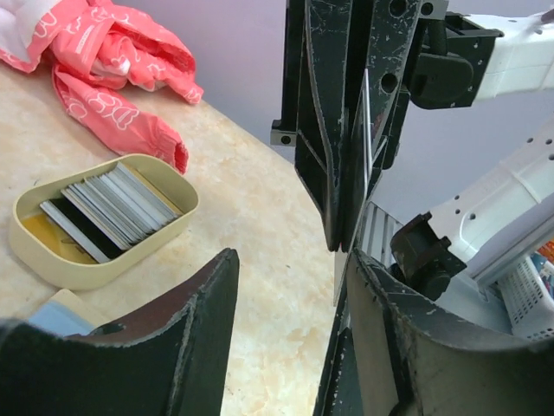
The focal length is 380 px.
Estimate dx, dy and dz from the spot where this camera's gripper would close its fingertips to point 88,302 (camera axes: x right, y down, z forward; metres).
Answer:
(-0.170, 0.064, 0.183)

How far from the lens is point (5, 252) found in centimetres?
32.5

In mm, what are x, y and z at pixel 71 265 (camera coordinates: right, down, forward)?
(-164, 46, 303)

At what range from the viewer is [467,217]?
0.439 metres

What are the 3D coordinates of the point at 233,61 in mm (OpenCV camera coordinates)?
(-90, -303, 774)

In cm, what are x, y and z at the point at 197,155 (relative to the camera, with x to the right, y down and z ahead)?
(-12.4, -8.2, 59.4)

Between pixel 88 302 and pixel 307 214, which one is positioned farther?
pixel 307 214

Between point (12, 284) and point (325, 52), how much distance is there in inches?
12.00

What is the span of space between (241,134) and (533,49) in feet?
1.709

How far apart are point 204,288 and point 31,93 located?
1.716 feet

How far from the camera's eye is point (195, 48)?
785mm

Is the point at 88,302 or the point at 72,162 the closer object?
the point at 88,302

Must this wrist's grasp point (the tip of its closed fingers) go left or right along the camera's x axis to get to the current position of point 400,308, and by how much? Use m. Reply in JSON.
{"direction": "right", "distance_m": 0.023}

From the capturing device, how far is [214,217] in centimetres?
50.7

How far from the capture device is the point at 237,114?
2.595ft

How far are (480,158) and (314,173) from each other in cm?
64.5

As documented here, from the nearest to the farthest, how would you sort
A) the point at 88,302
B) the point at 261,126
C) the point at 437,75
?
the point at 437,75, the point at 88,302, the point at 261,126

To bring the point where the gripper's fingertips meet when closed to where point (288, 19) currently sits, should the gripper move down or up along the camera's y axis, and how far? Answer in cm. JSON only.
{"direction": "up", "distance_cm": 11.5}

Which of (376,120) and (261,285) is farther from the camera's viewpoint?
(261,285)

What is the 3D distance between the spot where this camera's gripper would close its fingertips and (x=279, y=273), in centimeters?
35.3

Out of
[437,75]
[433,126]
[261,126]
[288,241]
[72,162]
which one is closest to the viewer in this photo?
[437,75]

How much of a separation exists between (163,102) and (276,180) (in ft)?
0.787

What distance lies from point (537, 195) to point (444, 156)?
346 millimetres

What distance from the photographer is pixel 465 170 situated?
0.737 metres

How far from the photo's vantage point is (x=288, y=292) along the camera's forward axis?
18.84 inches

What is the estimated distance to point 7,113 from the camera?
17.43 inches

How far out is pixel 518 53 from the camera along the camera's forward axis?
0.286m
